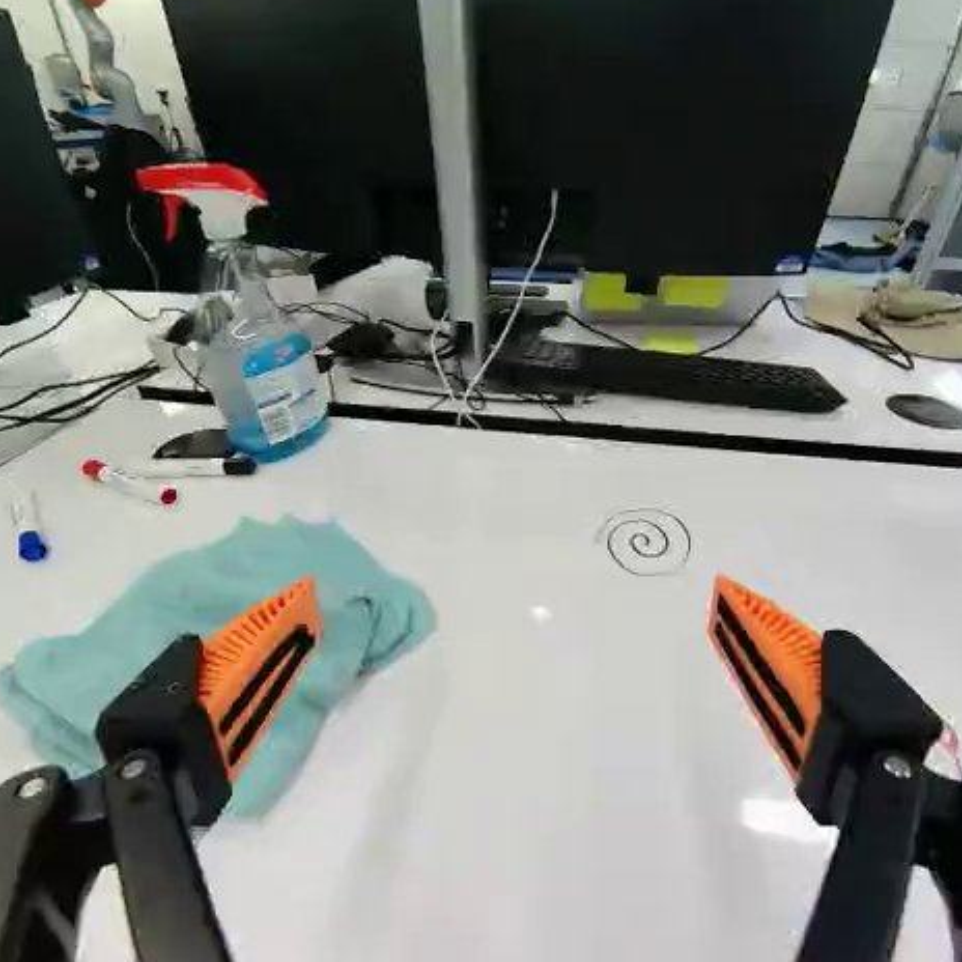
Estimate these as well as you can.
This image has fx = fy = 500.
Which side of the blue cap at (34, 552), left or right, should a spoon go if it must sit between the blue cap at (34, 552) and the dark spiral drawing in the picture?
right
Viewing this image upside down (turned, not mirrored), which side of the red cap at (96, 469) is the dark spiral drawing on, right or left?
left
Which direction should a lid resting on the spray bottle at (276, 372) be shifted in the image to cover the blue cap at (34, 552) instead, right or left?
left
